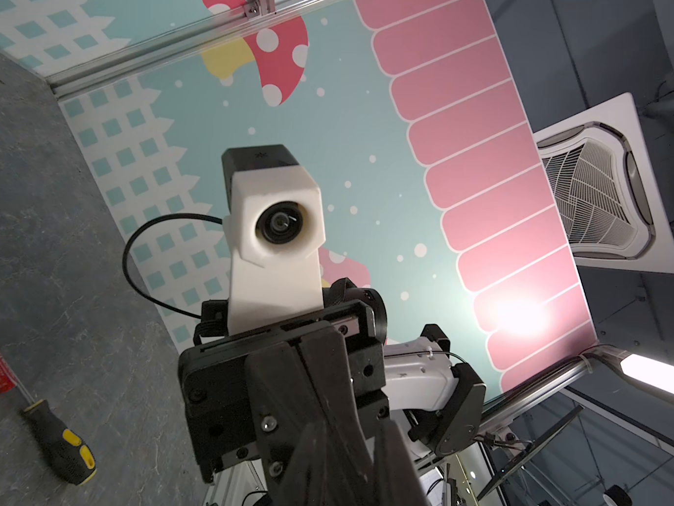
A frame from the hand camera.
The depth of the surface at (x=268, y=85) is 72.9 centimeters.
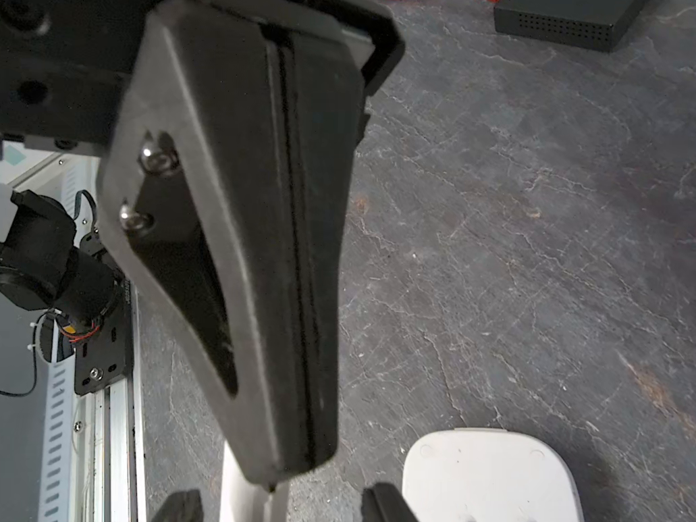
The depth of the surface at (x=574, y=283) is 33.6 centimeters.
